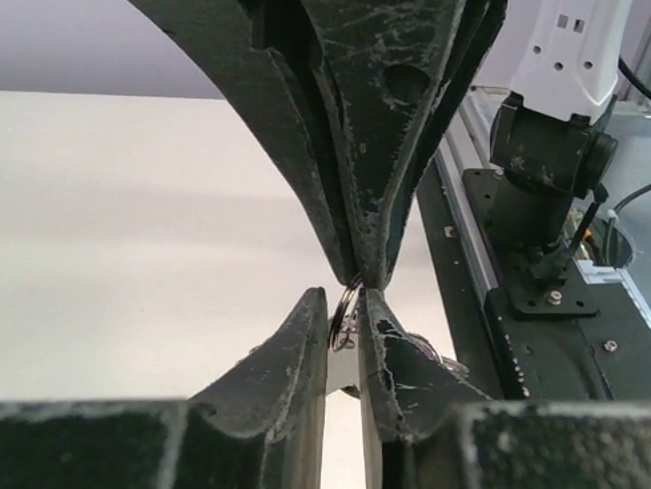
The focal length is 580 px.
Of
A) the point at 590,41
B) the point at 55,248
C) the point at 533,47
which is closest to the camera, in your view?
the point at 590,41

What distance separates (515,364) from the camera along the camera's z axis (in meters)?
0.40

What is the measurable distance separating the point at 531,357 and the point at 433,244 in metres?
0.14

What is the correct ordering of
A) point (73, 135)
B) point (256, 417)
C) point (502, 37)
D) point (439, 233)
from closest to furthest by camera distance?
point (256, 417) < point (439, 233) < point (73, 135) < point (502, 37)

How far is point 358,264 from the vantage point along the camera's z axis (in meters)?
0.14

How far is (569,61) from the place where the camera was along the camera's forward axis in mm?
362

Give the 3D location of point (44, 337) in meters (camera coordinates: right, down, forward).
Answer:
(-0.194, 0.064, 0.405)

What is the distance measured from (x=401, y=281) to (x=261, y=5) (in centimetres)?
40.3

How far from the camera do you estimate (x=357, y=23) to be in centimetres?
7.2

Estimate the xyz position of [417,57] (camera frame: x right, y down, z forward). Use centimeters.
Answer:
(1.3, -2.5, 7.7)

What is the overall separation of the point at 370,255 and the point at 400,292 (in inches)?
13.08

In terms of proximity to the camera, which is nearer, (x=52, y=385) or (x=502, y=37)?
(x=52, y=385)

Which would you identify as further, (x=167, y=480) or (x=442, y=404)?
(x=442, y=404)

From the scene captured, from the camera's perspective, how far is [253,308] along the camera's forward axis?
43.7 centimetres

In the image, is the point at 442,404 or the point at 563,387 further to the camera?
the point at 563,387

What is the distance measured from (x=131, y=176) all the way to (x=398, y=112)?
1.665 ft

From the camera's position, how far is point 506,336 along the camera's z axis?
1.379ft

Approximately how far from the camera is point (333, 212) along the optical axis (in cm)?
12.3

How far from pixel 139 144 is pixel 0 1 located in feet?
0.84

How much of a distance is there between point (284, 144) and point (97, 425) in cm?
8.0

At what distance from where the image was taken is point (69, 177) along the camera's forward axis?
54.9 centimetres

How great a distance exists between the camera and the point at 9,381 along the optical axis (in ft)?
1.24

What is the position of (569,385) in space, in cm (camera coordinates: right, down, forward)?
(16.9, 9.8, 39.1)
